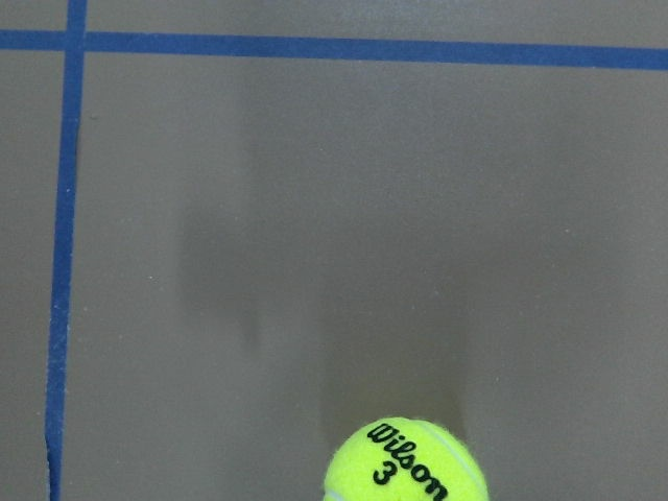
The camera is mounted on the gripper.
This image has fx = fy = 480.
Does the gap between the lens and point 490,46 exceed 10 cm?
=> yes
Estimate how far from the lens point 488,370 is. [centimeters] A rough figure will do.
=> 24
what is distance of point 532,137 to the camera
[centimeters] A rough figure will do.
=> 23
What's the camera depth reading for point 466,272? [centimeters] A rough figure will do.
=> 24
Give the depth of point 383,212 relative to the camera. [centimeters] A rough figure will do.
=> 24
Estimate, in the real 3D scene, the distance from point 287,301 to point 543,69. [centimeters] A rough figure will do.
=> 17
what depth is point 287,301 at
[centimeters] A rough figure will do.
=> 24
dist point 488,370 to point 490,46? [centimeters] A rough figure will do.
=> 16
